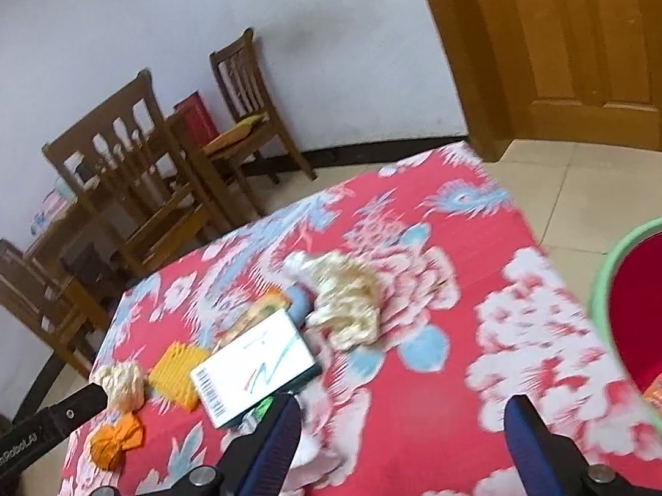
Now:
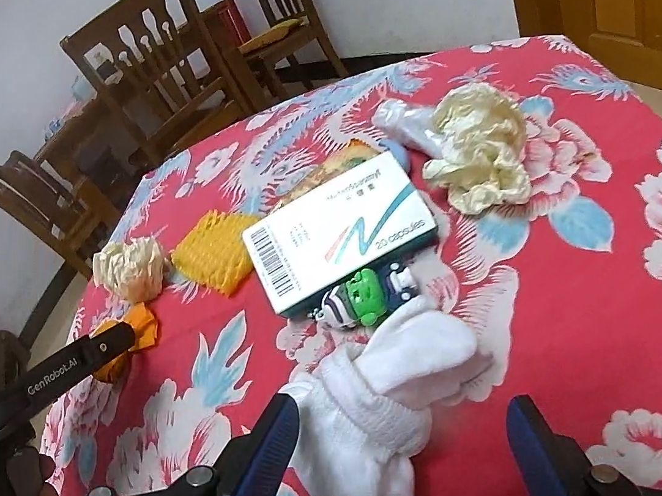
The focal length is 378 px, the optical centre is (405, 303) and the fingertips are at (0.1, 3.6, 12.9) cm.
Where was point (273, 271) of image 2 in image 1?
[212, 399]
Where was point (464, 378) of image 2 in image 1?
[324, 471]
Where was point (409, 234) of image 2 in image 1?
[297, 371]
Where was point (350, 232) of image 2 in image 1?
[258, 372]
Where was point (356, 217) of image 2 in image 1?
[260, 362]
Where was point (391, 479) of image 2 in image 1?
out of view
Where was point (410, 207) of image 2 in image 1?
[295, 352]
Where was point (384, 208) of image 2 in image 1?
[278, 355]
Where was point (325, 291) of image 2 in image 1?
[245, 413]
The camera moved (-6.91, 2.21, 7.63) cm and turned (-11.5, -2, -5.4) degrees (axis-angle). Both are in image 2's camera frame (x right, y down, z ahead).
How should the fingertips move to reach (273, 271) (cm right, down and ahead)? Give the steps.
Same point in image 1: (212, 399)
Lens distortion: too large to triangulate
Depth ~ 17.5 cm
Right of the camera ~ -6.4 cm
Down from the camera ~ -1.6 cm
Offset = (right, down, depth) - fingertips = (-6.4, -1.6, 17.5) - (0.1, 3.6, 12.9) = (-6.5, -5.2, 4.6) cm
Is that point where the fingertips would close? no
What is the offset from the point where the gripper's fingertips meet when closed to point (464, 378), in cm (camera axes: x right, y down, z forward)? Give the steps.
Same point in image 1: (324, 471)
Lens distortion: too large to triangulate
Depth ~ 13.8 cm
Right of the camera = (x - centre x) * depth / focal length = (464 - 405) * 13.8 / 378 = 2.2 cm
Down from the camera = (y - centre y) * depth / focal length = (378 - 303) * 13.8 / 378 = 2.7 cm
Offset = (right, down, depth) - fingertips = (2.2, 2.7, 13.8) - (0.1, 3.6, 12.9) = (2.1, -0.9, 0.9) cm
Is that point where the fingertips would close? maybe
